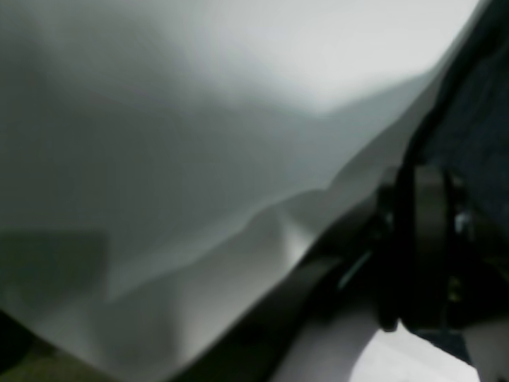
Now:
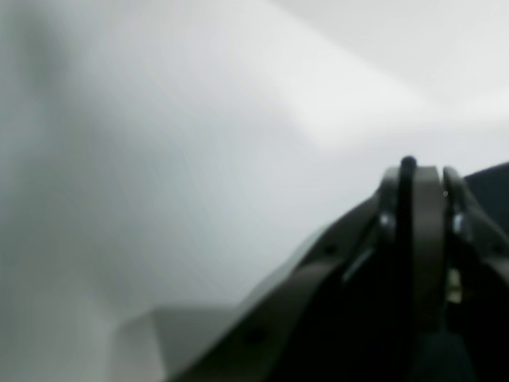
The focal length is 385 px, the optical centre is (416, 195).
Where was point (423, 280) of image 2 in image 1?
moved
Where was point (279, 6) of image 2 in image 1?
out of view
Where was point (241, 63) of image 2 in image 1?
out of view
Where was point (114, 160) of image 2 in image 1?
out of view
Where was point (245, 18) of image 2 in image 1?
out of view
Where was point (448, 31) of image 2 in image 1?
out of view
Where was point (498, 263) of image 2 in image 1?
on the gripper
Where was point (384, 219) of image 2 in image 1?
on the gripper
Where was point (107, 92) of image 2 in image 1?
out of view
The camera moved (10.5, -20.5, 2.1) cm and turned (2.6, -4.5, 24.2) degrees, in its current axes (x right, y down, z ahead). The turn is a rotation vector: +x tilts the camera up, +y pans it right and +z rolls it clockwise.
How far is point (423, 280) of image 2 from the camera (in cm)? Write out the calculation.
Match in image 1: it moved, so can't triangulate
Depth ≈ 10.0 cm
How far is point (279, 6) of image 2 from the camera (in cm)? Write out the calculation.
Match in image 1: out of view, so can't triangulate
Depth ≈ 19.7 cm
